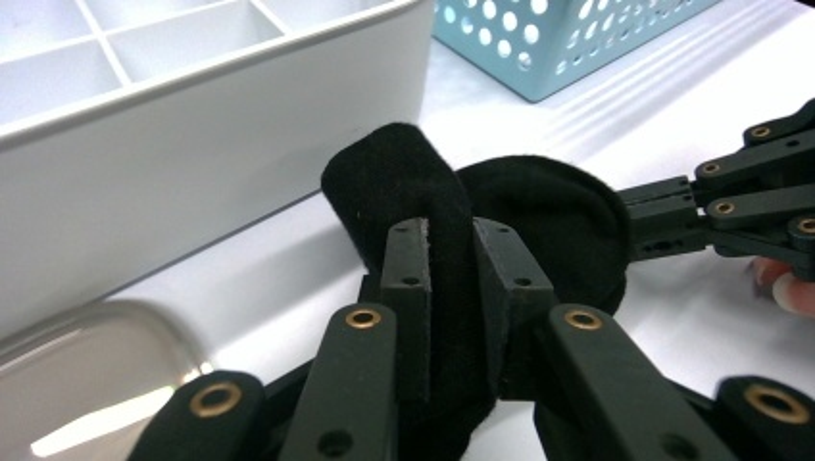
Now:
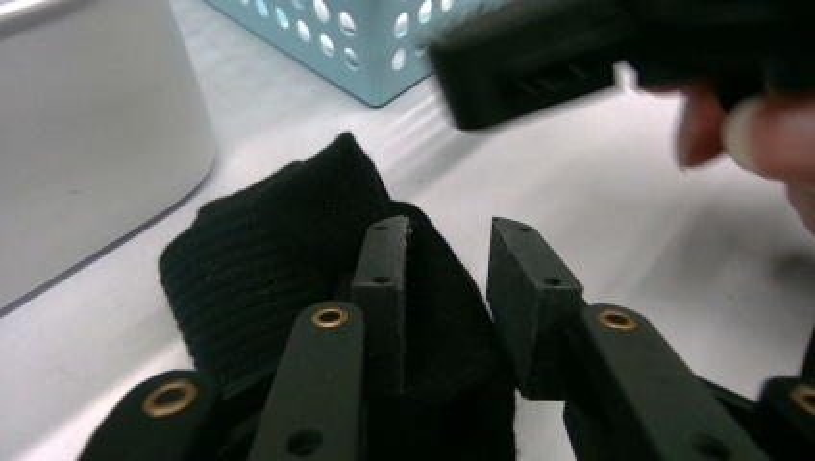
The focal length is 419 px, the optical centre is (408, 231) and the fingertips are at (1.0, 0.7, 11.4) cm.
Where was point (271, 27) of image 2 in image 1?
[453, 31]
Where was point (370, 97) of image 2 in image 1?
[530, 93]
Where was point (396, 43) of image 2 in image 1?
[565, 52]
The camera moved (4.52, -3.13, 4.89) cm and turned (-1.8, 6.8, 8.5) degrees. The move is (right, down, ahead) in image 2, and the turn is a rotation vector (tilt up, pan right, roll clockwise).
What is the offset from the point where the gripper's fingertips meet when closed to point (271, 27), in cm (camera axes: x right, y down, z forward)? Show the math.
Same point in image 1: (453, 31)
Lens distortion: small
With the camera's turn undone = (453, 31) rotated by (1.8, -6.8, -8.5) degrees = (372, 14)
Shift in x = 372 - 271 = 101 px
Pixels from centre = 372 - 408 = -36 px
Depth = (focal length × move right - pixels from centre × move ahead) / shift = (419 × 4.52 - (-36) × 4.89) / 101 = (1893.88 - (-176.04)) / 101 = 2069.92 / 101 = 20.5 cm
Right of the camera = (x - centre x) × depth / focal length = (271 - 408) × 20.5 / 419 = -6.7 cm
Down from the camera = (y - centre y) × depth / focal length = (27 - 231) × 20.5 / 419 = -10.0 cm
Offset = (right, down, depth) - fingertips = (-6.7, -10.0, 20.5) - (1.0, 0.7, 11.4) = (-7.7, -10.7, 9.1) cm
If I closed now, would that point be between the fingertips? no
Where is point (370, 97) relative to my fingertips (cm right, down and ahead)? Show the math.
Same point in image 1: (530, 93)
Lens distortion: small
With the camera's turn undone = (530, 93) rotated by (1.8, -6.8, -8.5) degrees = (457, 69)
Shift in x = 457 - 370 = 87 px
Pixels from centre = 457 - 408 = 49 px
Depth = (focal length × move right - pixels from centre × move ahead) / shift = (419 × 4.52 - 49 × 4.89) / 87 = (1893.88 - 239.61) / 87 = 1654.27 / 87 = 19.0 cm
Right of the camera = (x - centre x) × depth / focal length = (370 - 408) × 19.0 / 419 = -1.7 cm
Down from the camera = (y - centre y) × depth / focal length = (97 - 231) × 19.0 / 419 = -6.1 cm
Offset = (right, down, depth) - fingertips = (-1.7, -6.1, 19.0) - (1.0, 0.7, 11.4) = (-2.7, -6.8, 7.6) cm
If I closed now, would that point be between the fingertips? no
